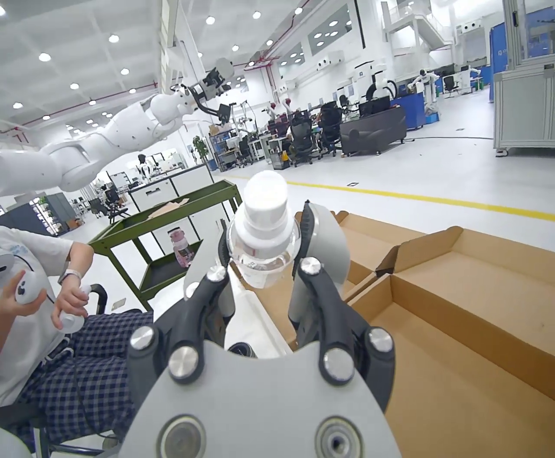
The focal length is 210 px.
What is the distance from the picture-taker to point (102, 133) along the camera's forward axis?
1.833ft

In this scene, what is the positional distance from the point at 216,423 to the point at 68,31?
5.68m

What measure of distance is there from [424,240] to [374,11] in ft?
18.58

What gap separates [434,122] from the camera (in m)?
4.12

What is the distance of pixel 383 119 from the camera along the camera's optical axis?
11.067 feet

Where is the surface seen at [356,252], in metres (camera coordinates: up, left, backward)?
(-0.072, -0.203, -0.472)

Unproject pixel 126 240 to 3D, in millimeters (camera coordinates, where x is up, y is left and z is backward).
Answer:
(-84, 628, -909)

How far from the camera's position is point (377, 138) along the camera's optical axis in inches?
135.38

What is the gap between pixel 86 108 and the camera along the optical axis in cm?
565.3

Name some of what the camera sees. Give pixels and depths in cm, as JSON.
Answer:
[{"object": "floor", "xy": [433, 143], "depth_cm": 304.3}, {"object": "green cart", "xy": [130, 234], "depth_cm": 90.8}]

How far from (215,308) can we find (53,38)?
18.924 feet

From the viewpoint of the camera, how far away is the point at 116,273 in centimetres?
252.3

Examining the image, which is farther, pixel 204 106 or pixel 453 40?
pixel 453 40

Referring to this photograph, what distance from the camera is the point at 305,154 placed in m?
4.68

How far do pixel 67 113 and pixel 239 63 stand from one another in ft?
16.98

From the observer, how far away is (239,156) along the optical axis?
21.389ft

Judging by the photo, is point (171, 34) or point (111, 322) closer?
point (111, 322)

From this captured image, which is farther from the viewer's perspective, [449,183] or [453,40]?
[453,40]
